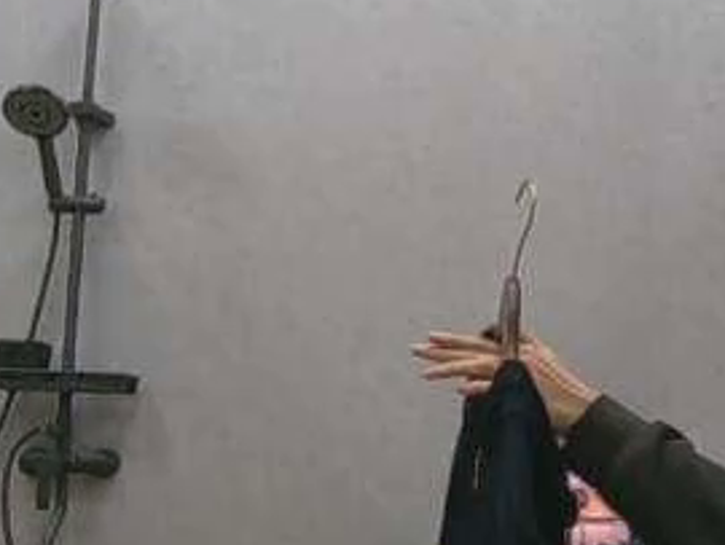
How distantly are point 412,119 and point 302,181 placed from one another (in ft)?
0.86

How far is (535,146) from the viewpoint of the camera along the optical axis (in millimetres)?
1965

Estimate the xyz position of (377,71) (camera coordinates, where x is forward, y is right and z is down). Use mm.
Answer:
(2018, 44, -426)

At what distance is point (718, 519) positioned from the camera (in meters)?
0.79

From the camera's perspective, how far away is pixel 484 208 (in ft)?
6.42

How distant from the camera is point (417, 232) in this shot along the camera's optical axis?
1.97 meters

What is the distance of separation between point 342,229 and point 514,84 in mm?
479

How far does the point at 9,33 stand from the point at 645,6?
1330 mm

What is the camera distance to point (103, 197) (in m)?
2.04

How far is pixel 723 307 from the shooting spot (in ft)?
6.16

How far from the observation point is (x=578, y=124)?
77.27 inches

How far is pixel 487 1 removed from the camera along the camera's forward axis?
2016 millimetres

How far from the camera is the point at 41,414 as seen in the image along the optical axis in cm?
199.6

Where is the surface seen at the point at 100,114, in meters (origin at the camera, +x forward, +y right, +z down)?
(2.006, -0.502, -0.315)

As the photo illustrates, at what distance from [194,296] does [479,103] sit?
71.1 cm

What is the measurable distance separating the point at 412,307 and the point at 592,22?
2.403 ft

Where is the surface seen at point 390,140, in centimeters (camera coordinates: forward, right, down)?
(199.6, 7.1, -27.7)

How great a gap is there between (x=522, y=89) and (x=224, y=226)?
685 millimetres
